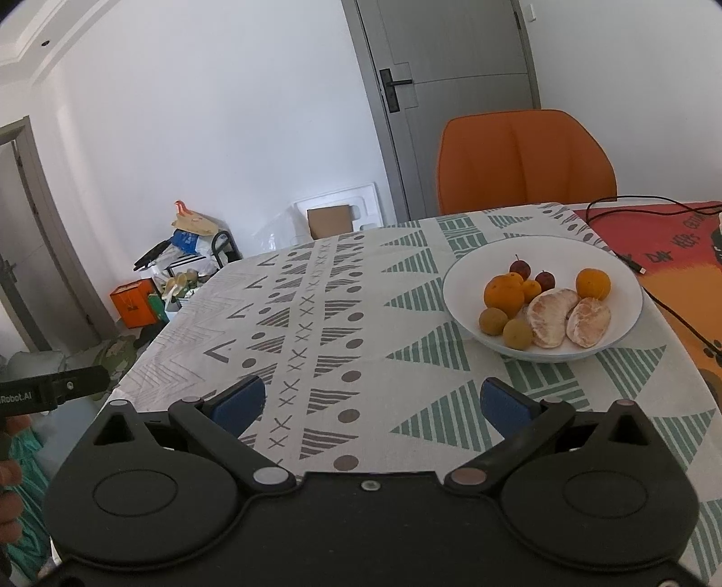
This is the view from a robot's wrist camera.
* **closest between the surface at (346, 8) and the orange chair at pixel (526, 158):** The orange chair at pixel (526, 158).
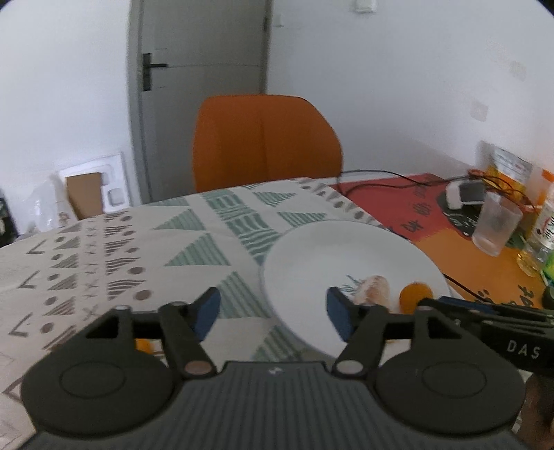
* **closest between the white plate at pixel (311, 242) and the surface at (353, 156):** The white plate at pixel (311, 242).
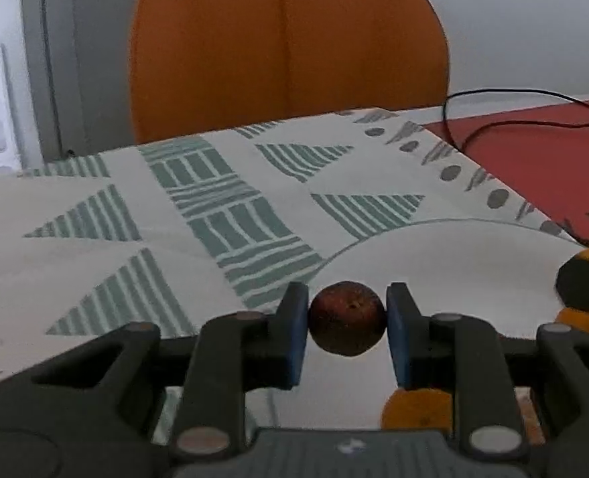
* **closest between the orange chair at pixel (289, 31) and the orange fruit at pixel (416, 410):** The orange fruit.
